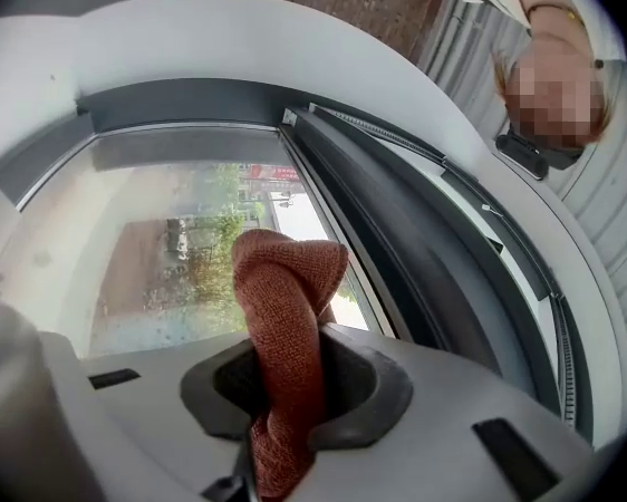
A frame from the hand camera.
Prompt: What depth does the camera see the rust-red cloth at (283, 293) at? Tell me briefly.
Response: The camera is 3.3 inches from the rust-red cloth at (283, 293).

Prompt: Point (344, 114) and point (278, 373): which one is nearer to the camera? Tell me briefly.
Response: Point (278, 373), by the look of it.

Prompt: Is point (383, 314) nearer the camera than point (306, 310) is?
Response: No

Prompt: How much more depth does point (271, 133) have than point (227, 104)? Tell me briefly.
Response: About 4.4 inches further away.

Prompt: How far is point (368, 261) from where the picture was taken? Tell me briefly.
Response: Maybe 6.6 inches.

